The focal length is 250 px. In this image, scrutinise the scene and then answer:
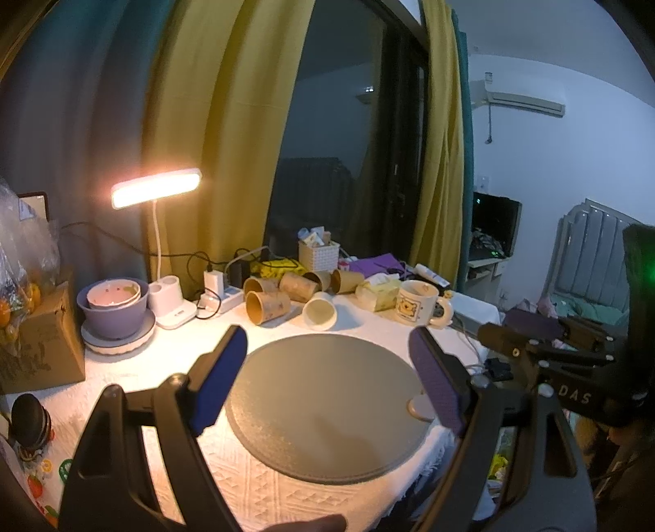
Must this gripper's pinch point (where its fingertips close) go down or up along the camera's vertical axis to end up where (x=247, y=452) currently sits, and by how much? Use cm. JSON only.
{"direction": "down", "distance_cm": 18.4}

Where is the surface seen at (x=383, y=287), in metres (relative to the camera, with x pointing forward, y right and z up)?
(0.619, 0.146, -0.056)

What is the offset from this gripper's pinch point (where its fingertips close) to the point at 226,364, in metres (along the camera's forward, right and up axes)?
(-0.038, -0.041, -0.006)

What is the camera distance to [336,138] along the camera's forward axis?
3.413ft

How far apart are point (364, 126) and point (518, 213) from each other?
1.392 metres

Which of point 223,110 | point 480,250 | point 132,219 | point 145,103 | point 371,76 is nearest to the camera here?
point 145,103

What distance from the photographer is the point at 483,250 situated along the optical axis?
4.994ft

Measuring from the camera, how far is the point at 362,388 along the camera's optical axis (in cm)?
35.3

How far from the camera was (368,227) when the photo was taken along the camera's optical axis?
139.2cm

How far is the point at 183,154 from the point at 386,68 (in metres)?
1.308

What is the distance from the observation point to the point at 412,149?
47.28 inches

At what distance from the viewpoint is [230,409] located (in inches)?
11.11

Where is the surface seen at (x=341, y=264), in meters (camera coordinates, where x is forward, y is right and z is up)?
(0.789, 0.050, 0.004)

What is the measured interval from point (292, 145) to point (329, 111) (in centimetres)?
28.8

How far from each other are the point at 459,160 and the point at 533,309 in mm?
1436

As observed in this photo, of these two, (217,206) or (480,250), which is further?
(480,250)

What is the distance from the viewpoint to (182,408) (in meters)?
0.064

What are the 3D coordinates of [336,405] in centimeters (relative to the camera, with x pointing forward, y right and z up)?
(31.5, 1.5, -19.7)

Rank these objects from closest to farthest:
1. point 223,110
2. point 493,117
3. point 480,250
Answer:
point 223,110 < point 480,250 < point 493,117

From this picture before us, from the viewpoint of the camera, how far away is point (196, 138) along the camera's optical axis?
0.461m

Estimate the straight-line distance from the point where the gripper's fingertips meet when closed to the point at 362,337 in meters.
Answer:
0.390

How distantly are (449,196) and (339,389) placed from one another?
1204 millimetres

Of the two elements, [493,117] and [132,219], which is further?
[493,117]

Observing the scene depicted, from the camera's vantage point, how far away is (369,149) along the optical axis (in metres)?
1.277

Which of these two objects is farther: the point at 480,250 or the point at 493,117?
the point at 493,117

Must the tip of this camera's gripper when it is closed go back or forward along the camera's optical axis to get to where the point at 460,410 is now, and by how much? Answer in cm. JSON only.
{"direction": "back", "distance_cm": 6.6}

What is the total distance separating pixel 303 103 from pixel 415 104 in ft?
2.332
